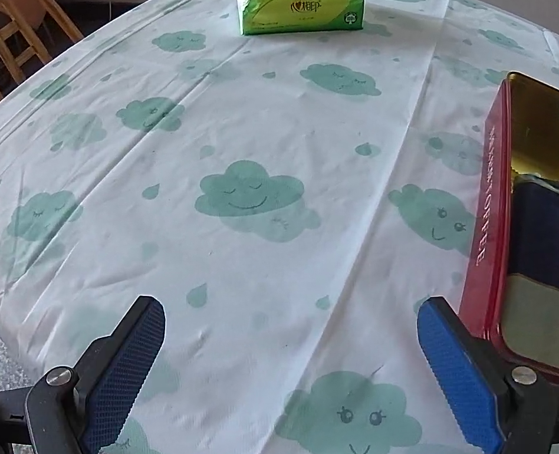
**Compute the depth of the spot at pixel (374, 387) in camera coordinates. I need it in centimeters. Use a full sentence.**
Looking through the camera, the spot at pixel (374, 387) is about 15.9 centimeters away.

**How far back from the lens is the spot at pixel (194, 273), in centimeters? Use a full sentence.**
The estimated depth of the spot at pixel (194, 273) from the camera is 19.6 centimeters.

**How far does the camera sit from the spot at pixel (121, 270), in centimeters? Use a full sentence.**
In this image, the depth of the spot at pixel (121, 270) is roughly 19.8 centimeters.

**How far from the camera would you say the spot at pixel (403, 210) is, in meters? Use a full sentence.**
The z-distance from the camera to the spot at pixel (403, 210) is 0.217 meters.

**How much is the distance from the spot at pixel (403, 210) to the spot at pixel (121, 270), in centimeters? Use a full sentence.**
In the real scene, the spot at pixel (403, 210) and the spot at pixel (121, 270) are separated by 17.4 centimeters, point to point.

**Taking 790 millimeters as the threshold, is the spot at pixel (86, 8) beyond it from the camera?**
Yes.

